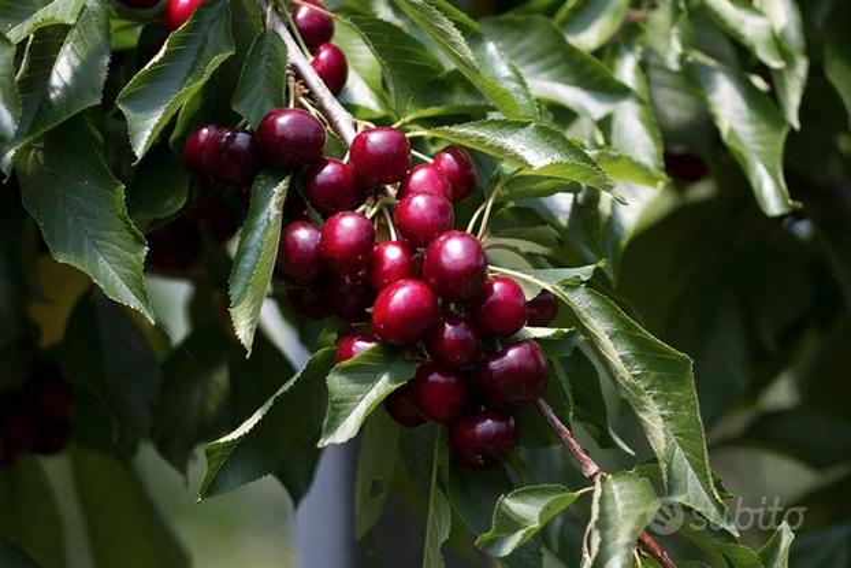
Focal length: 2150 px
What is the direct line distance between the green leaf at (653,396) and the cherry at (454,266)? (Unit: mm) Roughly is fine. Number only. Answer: 83
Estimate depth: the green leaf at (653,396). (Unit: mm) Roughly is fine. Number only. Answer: 745
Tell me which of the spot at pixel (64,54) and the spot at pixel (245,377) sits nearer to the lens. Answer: spot at pixel (64,54)
